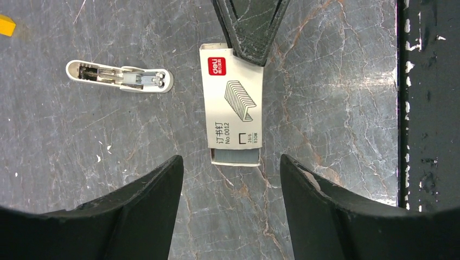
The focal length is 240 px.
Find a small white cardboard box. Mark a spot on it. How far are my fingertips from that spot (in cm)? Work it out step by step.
Where the fingertips would meet: pixel (230, 160), depth ≈ 14.9 cm
Small white cardboard box: pixel (232, 76), depth ≈ 10.9 cm
Forward = object depth - fingertip depth = 10.9 - 14.9 = -4.0 cm
Right of the fingertips ≈ 0.1 cm
Down from the fingertips ≈ -4.4 cm
Total distance = √(forward² + right² + down²) = √((-4.0)² + 0.1² + (-4.4)²) = 5.9 cm
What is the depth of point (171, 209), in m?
0.117
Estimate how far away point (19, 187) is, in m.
0.392
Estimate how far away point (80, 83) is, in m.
0.340
